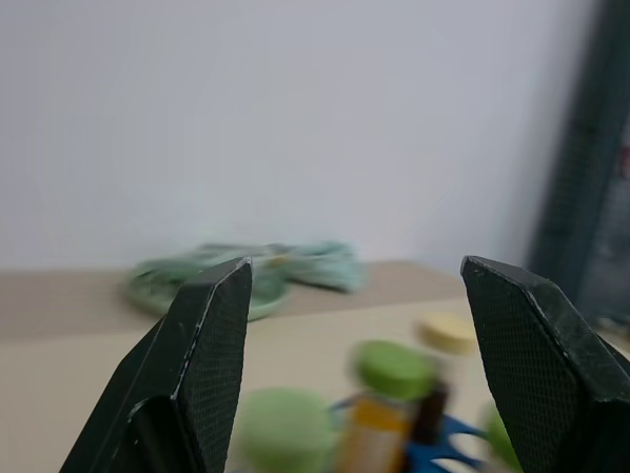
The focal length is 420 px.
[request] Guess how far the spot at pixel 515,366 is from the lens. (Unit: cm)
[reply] 7.5
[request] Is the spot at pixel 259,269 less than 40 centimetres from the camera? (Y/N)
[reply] N
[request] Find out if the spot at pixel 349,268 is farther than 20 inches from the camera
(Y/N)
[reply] Y
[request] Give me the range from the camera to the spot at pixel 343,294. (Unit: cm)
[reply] 67.0
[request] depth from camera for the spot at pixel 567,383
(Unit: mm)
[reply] 61
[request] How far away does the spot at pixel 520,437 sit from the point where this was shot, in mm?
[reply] 74
